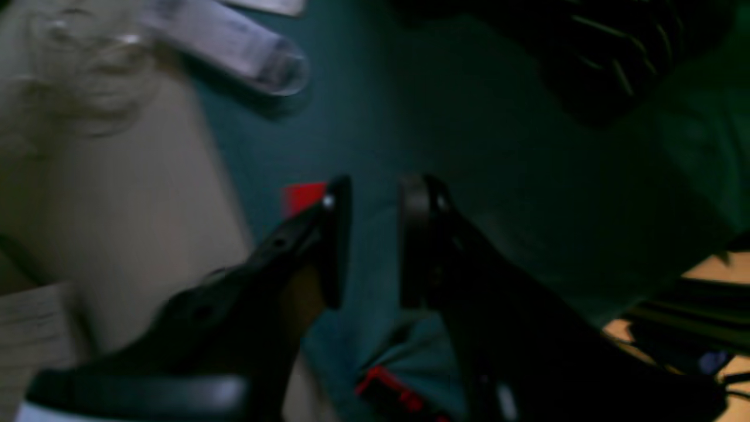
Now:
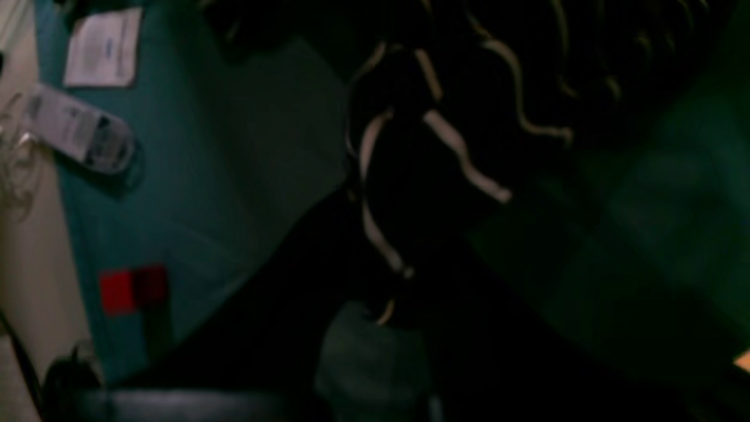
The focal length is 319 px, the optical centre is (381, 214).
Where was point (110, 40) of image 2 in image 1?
out of view
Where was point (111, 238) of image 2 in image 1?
[266, 159]
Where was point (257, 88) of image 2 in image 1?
[438, 45]
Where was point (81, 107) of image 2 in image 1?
[251, 24]
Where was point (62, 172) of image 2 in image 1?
[202, 87]
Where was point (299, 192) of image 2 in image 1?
[472, 133]
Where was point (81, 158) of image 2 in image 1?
[251, 74]
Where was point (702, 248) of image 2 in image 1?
[707, 183]
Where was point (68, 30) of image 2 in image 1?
out of view
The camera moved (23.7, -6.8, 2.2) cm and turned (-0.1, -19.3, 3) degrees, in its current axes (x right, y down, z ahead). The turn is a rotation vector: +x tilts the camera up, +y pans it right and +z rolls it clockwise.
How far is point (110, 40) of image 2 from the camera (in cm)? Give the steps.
Same point in image 1: out of view, so can't triangulate
Estimated depth ≈ 28.7 cm
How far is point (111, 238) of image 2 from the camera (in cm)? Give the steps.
Same point in image 1: (266, 159)
Lens distortion: small
Corrected for the turn = (266, 159) rotated by (0.1, 19.3, -3) degrees = (376, 165)
Parallax in x = 376 - 111 = 265 px
Pixels from centre = 376 - 381 = -5 px
Depth = (focal length × move right - pixels from centre × move ahead) / parallax = (319 × 23.7 - (-5) × 2.2) / 265 = (7560.3 - (-11)) / 265 = 7571.3 / 265 = 28.6 cm
